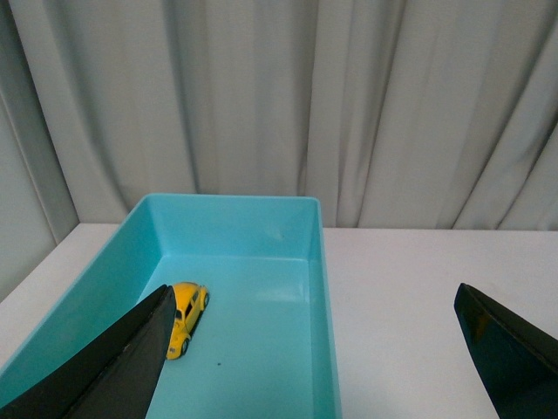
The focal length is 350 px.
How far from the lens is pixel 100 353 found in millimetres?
71

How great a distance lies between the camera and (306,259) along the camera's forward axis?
19.19 inches

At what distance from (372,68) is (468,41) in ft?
0.358

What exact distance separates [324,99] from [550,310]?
39.4cm

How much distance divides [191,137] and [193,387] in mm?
320

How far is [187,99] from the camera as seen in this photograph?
18.26 inches

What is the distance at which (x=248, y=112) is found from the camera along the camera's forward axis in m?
0.452

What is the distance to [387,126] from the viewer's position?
1.516 ft

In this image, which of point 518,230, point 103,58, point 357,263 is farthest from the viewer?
point 518,230

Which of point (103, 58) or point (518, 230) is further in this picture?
point (518, 230)

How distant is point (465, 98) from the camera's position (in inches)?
17.09

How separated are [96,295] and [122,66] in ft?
0.938

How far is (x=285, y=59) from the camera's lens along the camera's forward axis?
424 mm

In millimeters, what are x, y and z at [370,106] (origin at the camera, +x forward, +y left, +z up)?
(458, -121, 142)

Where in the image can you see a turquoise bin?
[316, 288]

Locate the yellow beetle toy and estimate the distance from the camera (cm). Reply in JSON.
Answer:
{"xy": [187, 316], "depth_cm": 36.5}

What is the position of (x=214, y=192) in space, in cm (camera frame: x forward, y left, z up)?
(54.0, 10.0, 3.4)

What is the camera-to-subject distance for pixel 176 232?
0.475 m

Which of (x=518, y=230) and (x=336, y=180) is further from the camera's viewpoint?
(x=518, y=230)
